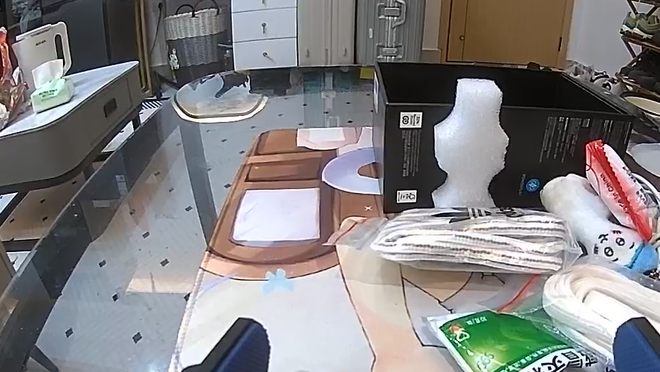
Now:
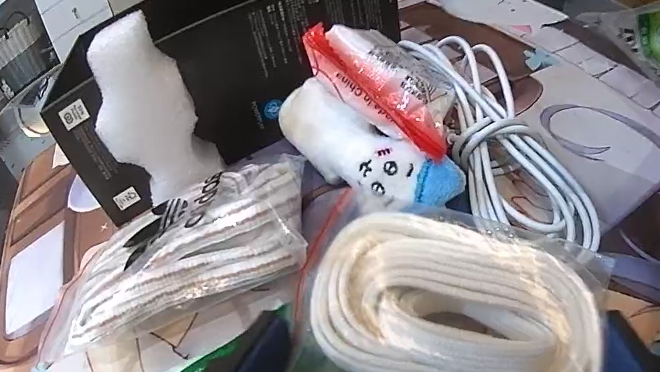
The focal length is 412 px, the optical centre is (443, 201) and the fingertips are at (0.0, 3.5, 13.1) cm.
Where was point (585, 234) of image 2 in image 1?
out of view
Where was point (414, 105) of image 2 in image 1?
[641, 206]
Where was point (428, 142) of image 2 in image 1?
[644, 232]
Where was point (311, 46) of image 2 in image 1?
[590, 152]
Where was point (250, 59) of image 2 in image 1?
[536, 145]
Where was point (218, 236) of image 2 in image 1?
[524, 231]
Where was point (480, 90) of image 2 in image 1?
out of view
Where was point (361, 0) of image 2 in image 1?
[610, 136]
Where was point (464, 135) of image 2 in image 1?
[658, 235]
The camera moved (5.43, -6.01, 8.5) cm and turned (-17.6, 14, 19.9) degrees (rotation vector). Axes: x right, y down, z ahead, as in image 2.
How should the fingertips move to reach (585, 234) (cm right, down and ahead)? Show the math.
Match in image 1: out of view, so can't triangulate
Depth ≈ 14.3 cm
Right of the camera ≈ 5.1 cm
Down from the camera ≈ 1.2 cm
From the fingertips = (right, down, depth) - fingertips = (5.1, 1.2, 14.3) - (0.0, 3.5, 13.1) = (5.1, -2.3, 1.2) cm
Between the fingers? no
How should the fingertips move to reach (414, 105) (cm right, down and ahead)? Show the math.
Match in image 1: (641, 206)
Lens distortion: too large to triangulate
Depth ≈ 13.5 cm
Right of the camera = (x - centre x) · depth / focal length = (414 - 443) · 13.5 / 412 = -1.0 cm
Down from the camera = (y - centre y) · depth / focal length = (105 - 201) · 13.5 / 412 = -3.1 cm
From the fingertips = (right, down, depth) - fingertips = (-1.0, -3.1, 13.5) - (0.0, 3.5, 13.1) = (-1.0, -6.6, 0.4) cm
Between the fingers? no
